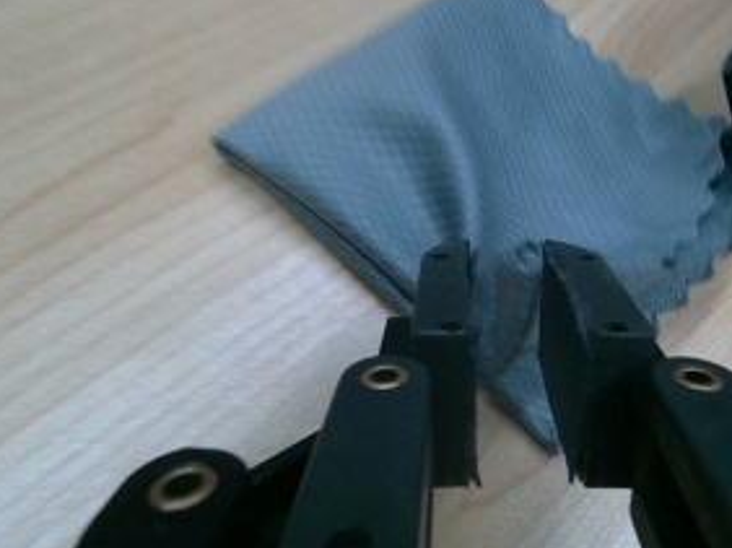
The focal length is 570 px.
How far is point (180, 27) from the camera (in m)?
0.179
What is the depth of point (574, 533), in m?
0.115
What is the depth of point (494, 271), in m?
0.128
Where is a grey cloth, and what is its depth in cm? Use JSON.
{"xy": [465, 133], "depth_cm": 15.5}
